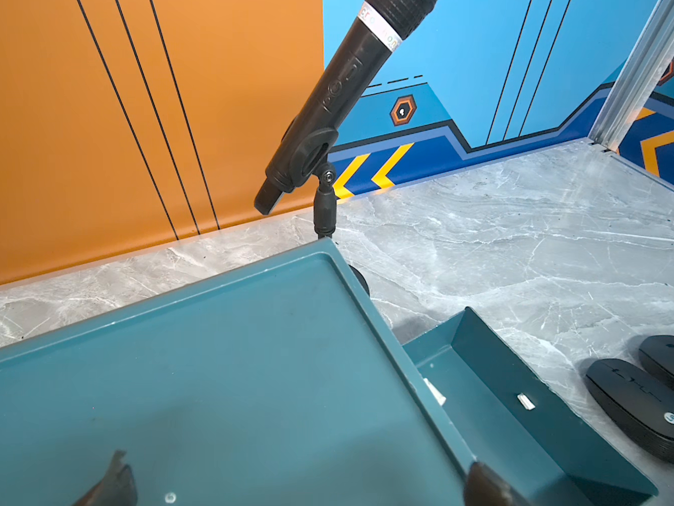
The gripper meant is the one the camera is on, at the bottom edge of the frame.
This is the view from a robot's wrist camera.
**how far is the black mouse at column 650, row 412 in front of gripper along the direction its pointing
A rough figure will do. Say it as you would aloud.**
One hundred sixty-seven millimetres

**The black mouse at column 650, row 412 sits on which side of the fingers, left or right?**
Right

